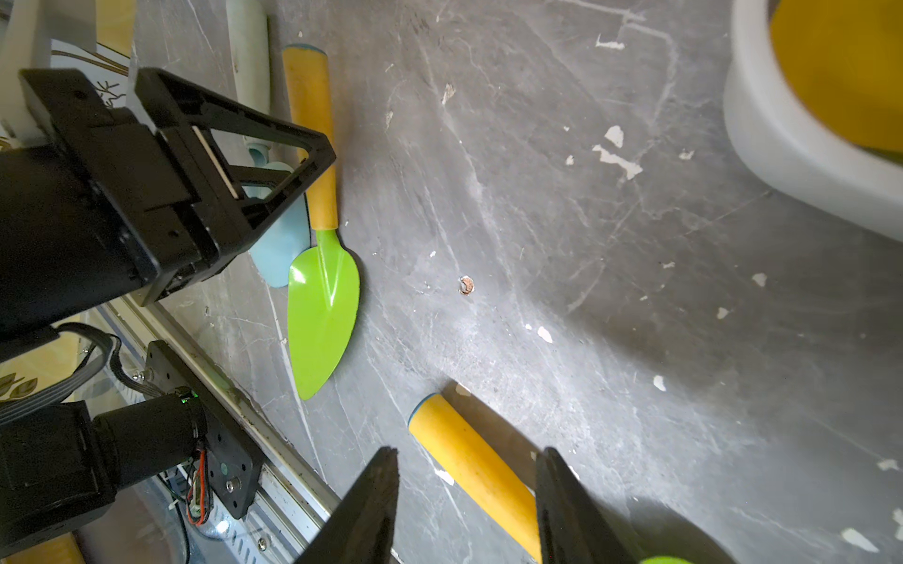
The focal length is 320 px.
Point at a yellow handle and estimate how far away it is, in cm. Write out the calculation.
Position in the image: (459, 449)
Endpoints: (468, 493), (503, 461)
Size in the image = √((503 - 468)² + (493 - 461)²) = 47 px
True size ≈ 2.3 cm
Distance from the camera = focal length × true size / size in the image = 320 × 2.3 / 47 = 15.7 cm
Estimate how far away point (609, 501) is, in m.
0.158
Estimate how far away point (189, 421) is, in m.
0.293
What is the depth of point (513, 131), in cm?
16.9
